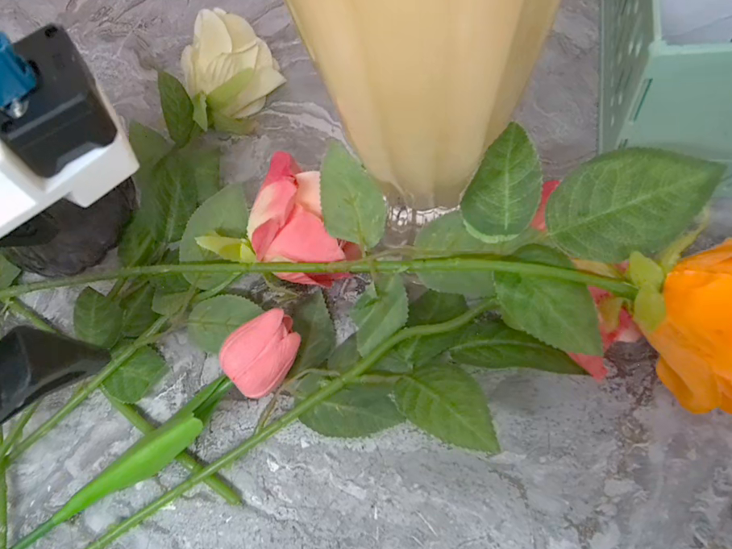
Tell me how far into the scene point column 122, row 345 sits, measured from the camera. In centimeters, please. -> Estimated at 31.1 cm.
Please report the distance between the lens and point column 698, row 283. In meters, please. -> Looks like 0.233 m.
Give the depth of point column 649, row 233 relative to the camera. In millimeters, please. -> 246 mm from the camera.
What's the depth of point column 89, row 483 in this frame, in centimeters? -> It's 27.1 cm away.
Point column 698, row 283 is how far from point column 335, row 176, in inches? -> 6.2 in
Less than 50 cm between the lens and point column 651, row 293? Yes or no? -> Yes.
